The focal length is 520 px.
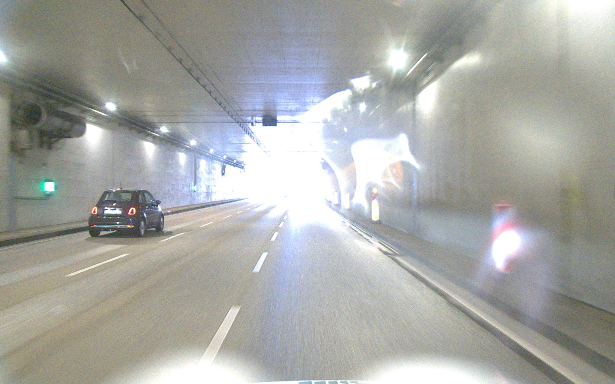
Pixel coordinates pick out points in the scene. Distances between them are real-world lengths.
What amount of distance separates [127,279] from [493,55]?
7.59 metres

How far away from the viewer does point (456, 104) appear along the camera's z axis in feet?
39.1

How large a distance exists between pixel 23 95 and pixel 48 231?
4.41m

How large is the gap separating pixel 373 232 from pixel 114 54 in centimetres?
1042

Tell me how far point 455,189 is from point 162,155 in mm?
25005

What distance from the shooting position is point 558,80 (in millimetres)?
7266

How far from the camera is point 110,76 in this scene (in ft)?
57.4

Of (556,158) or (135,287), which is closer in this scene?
(556,158)

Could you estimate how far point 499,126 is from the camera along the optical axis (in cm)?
943

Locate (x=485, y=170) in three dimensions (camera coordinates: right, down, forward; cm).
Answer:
(338, -35, 1010)

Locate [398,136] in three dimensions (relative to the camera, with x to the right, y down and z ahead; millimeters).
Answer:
(3184, -1860, 19125)

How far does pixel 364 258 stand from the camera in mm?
11740

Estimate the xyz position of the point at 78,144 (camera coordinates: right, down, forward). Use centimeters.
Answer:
(-939, -169, 2078)

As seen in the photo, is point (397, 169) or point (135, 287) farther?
point (397, 169)

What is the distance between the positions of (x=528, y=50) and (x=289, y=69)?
9.50 metres

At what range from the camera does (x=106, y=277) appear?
8646 millimetres

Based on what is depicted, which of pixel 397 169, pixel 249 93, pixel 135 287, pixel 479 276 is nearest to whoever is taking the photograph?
pixel 135 287

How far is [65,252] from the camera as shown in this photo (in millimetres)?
11925

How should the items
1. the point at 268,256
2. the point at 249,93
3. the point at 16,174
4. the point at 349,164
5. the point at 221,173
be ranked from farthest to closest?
the point at 221,173
the point at 349,164
the point at 249,93
the point at 16,174
the point at 268,256

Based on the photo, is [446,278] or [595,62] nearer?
[595,62]

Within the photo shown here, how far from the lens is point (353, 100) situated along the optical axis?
22.1m

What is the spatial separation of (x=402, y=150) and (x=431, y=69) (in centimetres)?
466

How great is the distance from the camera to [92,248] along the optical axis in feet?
42.0
